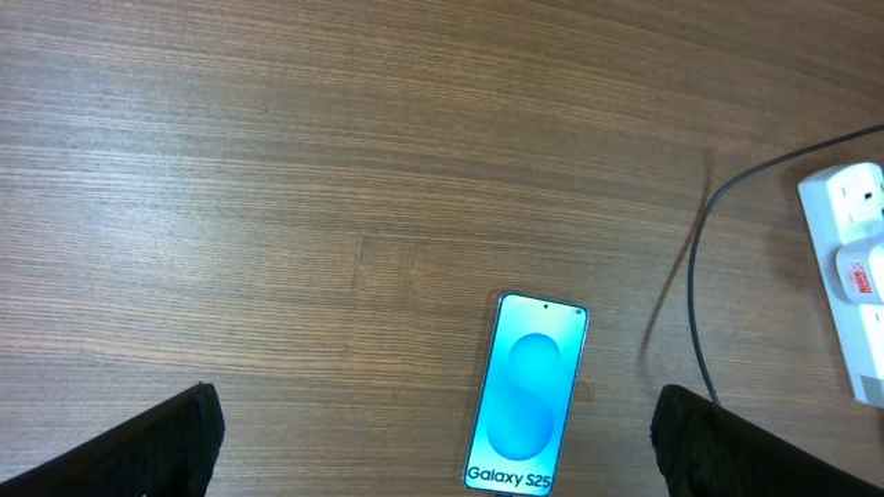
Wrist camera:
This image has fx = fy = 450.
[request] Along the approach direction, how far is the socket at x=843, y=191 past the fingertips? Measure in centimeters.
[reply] 26.7 centimeters
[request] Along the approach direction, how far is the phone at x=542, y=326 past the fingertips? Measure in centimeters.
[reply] 19.9 centimeters
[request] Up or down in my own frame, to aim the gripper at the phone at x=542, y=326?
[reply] down
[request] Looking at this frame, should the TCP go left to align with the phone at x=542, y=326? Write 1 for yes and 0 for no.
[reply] 0
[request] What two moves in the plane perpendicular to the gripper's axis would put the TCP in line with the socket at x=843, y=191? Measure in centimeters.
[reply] right by 31.9 centimeters, then down by 4.1 centimeters
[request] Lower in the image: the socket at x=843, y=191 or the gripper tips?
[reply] the gripper tips
